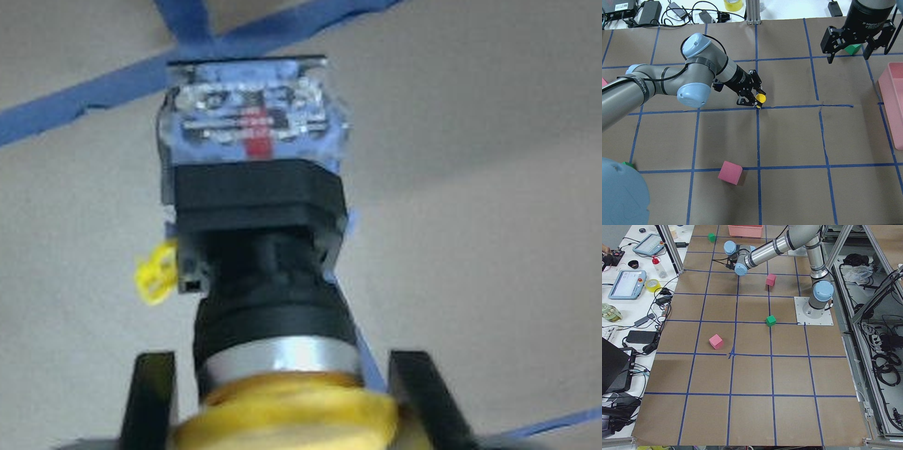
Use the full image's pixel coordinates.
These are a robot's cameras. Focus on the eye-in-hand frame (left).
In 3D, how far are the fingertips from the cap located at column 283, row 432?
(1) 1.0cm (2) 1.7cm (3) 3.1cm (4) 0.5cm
3

